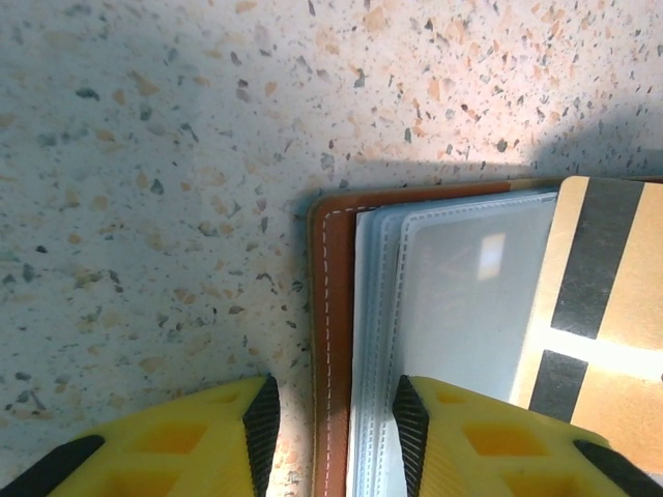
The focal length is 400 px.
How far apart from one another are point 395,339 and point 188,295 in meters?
0.044

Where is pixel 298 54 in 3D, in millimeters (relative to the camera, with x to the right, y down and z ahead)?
(-6, -36, 74)

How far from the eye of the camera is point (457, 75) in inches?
3.63

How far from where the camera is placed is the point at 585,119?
0.117 m

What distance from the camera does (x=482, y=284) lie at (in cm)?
10.0

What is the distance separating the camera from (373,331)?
0.289ft

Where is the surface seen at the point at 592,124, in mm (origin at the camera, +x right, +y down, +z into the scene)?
(78, -37, 120)

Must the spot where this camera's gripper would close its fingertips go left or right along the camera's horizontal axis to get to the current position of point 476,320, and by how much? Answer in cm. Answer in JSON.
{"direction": "right", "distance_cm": 3.6}

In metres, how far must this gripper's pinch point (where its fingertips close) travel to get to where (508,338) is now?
0.053

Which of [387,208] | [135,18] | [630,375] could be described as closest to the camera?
[135,18]

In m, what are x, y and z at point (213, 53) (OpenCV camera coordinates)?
(-0.020, -0.033, 0.068)

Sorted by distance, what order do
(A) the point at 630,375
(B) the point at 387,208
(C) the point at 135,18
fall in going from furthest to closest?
(A) the point at 630,375 > (B) the point at 387,208 > (C) the point at 135,18

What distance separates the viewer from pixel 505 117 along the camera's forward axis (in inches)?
4.04

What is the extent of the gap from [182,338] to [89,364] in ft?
0.054

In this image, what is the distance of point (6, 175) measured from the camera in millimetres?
60

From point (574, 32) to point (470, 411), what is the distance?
101mm

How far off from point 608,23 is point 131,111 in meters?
0.125

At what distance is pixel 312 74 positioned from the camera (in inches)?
3.02

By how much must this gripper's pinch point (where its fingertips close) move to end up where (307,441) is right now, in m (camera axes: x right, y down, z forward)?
(-0.007, 0.015, 0.008)

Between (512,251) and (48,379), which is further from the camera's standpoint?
(512,251)

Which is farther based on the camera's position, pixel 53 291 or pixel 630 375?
pixel 630 375

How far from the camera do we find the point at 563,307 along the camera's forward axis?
0.355 feet

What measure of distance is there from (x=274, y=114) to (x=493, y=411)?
67 mm

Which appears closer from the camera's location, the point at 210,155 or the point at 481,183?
the point at 210,155

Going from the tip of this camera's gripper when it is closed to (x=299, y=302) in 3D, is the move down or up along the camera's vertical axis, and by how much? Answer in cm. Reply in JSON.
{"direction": "up", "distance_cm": 2.2}

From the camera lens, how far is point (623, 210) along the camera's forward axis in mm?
96

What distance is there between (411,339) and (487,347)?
0.029 metres
